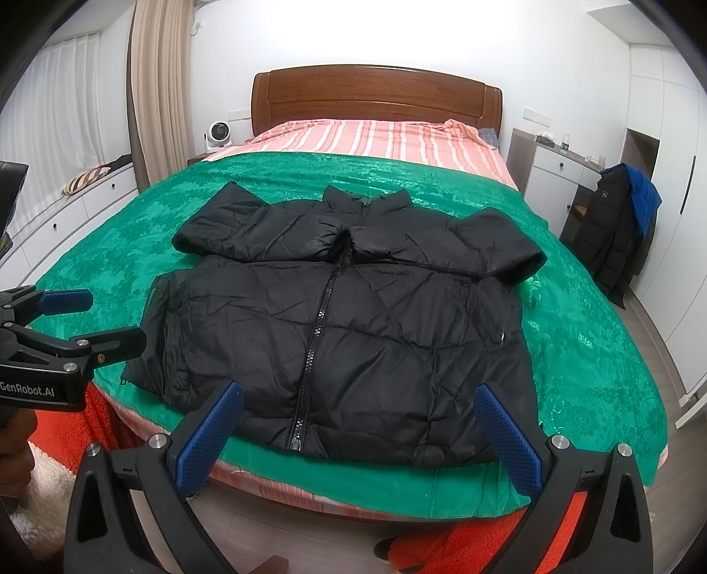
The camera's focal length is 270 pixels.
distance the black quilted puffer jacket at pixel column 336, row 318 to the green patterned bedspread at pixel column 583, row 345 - 41 centimetres
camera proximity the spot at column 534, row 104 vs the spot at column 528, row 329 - The spot at column 528, row 329
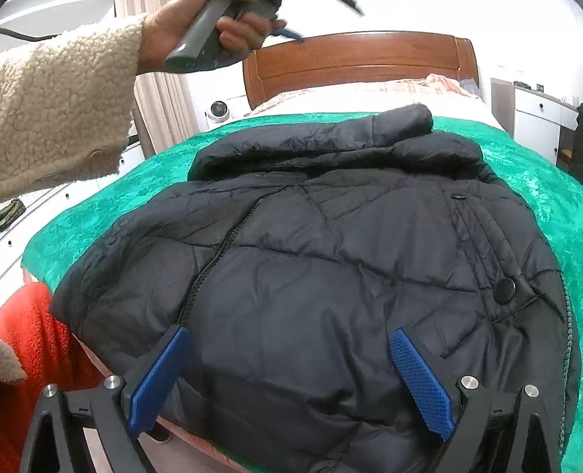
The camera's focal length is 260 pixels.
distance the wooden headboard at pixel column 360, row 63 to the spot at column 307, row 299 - 205 centimetres
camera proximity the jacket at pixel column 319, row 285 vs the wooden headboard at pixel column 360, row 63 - The jacket
